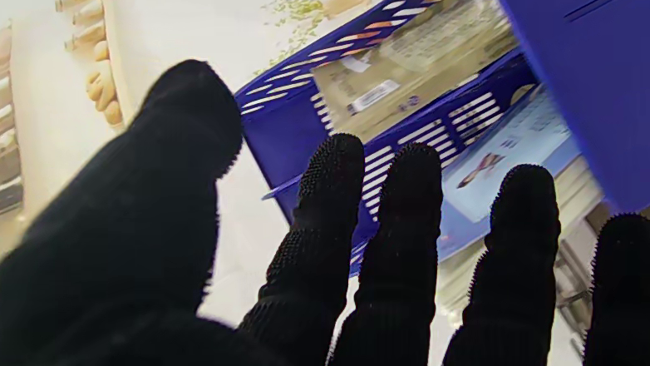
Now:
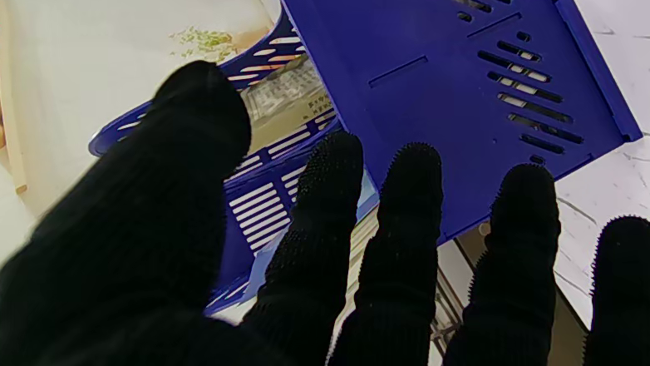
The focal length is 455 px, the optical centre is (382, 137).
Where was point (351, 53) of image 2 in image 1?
out of view
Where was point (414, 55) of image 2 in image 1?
out of view
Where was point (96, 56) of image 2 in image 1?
[194, 31]
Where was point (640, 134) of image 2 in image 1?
out of view
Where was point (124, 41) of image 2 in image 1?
[219, 14]
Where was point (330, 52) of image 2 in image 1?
out of view
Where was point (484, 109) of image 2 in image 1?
out of view
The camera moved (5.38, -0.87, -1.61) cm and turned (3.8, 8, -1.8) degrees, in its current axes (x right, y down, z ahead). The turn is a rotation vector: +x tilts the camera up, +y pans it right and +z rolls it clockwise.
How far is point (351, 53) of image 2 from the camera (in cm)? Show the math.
Same point in image 1: out of view, so can't triangulate
Depth by eye ~ 20.7 cm
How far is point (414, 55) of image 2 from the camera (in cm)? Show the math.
Same point in image 1: out of view, so can't triangulate
Depth by eye ~ 21.1 cm
